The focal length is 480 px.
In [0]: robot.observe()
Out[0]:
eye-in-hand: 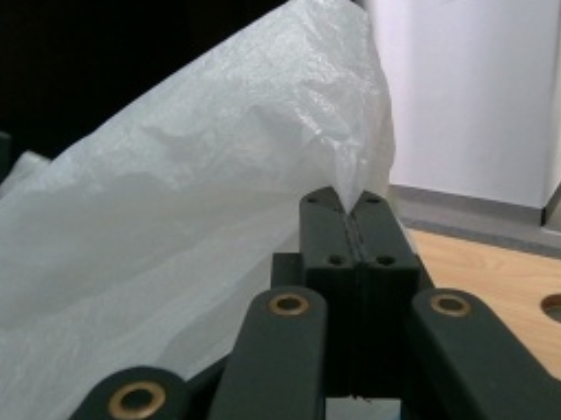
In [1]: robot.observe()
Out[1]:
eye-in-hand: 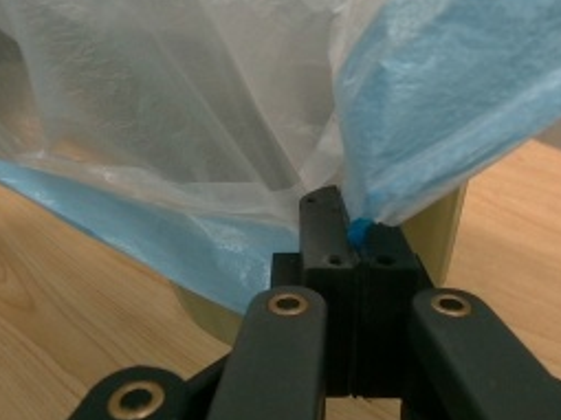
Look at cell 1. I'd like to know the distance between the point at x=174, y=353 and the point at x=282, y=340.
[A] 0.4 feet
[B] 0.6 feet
[B]
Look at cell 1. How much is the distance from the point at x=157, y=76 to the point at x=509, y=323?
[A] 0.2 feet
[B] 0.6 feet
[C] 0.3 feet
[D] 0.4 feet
[B]
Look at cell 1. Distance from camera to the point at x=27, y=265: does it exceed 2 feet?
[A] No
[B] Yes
[A]
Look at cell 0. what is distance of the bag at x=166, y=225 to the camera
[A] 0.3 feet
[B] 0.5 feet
[B]
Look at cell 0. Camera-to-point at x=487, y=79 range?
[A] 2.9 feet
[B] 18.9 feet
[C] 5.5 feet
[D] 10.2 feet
[C]
